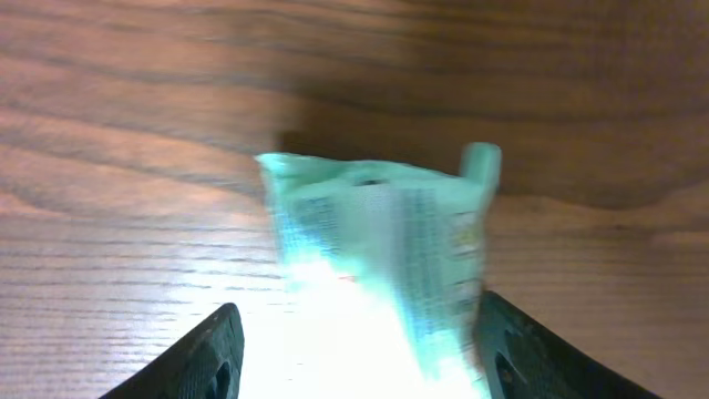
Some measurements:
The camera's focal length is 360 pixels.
If I'm the end effector, what's the offset to the mint-green crinkled plastic packet at <378, 220> from my fingertips?
Answer:
Right: 8 mm; up: 21 mm; forward: 22 mm
